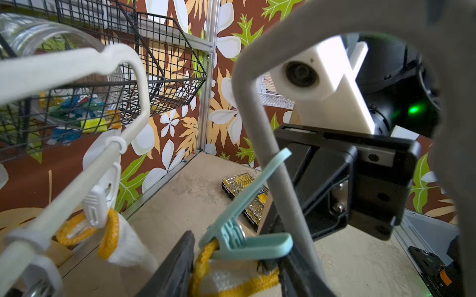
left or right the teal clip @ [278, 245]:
right
